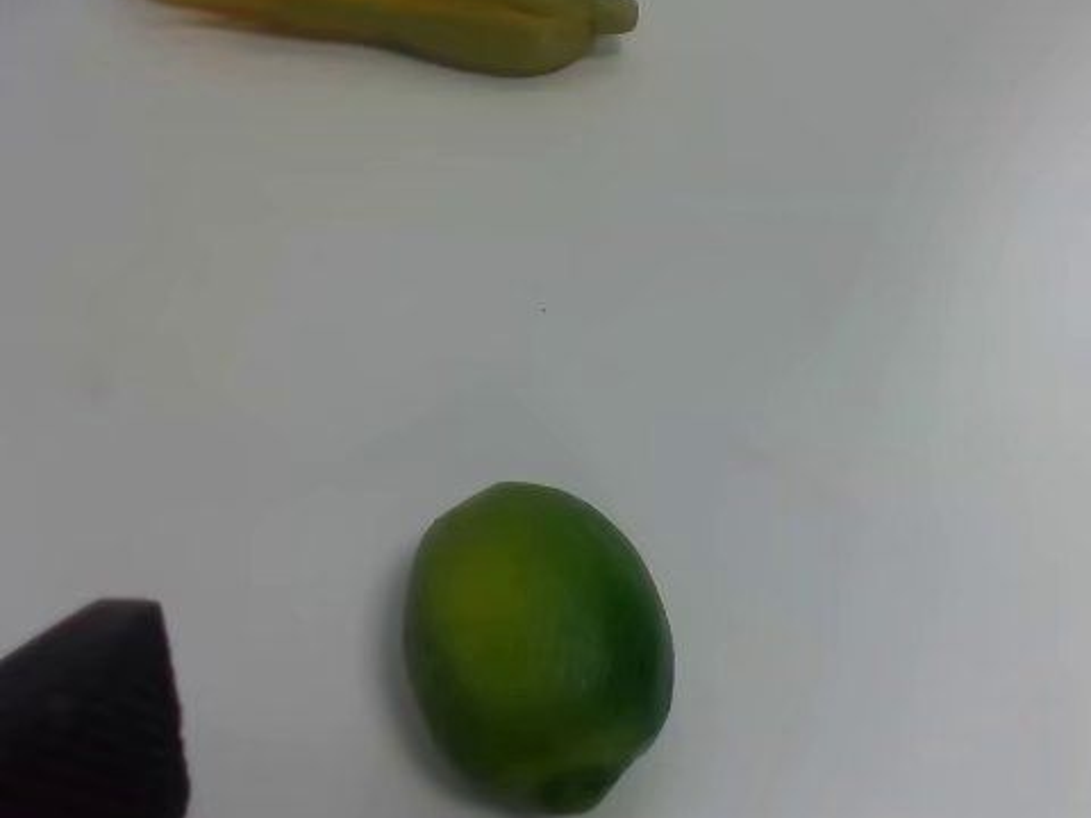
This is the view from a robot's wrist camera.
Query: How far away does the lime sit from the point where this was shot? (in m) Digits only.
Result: 0.319
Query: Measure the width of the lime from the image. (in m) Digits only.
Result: 0.062
